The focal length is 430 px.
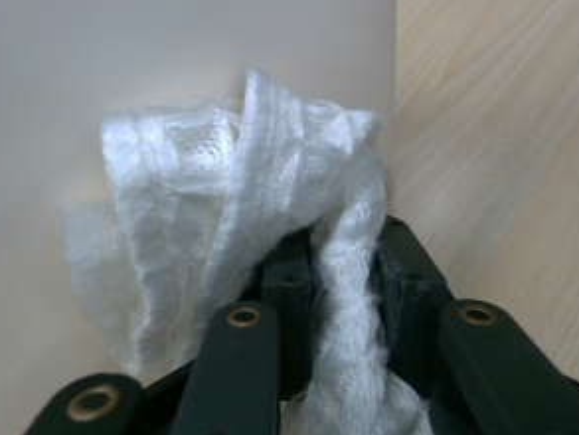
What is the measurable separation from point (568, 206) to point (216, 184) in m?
0.149

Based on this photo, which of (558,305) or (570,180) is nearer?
(558,305)

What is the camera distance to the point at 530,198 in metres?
0.169

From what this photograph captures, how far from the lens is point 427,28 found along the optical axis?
23.2 centimetres

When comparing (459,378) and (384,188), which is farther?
(384,188)

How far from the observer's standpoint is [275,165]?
3.18 inches

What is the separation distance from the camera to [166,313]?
3.26 inches

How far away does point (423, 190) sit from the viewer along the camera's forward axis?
0.182 m

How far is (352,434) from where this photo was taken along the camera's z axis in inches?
2.85

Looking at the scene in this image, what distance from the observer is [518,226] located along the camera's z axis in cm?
16.4

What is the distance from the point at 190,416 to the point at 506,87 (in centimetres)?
20.6

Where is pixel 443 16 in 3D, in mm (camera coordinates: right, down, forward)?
(85, -111, 234)

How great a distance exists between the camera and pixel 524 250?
159mm

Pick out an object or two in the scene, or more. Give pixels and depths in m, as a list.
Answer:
- crumpled white cloth (208, 167): 0.077 m

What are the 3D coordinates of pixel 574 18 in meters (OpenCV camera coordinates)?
(0.144, -0.101, 0.212)

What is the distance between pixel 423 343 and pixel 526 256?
104 millimetres

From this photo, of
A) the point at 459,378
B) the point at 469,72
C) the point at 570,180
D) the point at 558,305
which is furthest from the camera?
the point at 469,72

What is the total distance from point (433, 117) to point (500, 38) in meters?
0.063
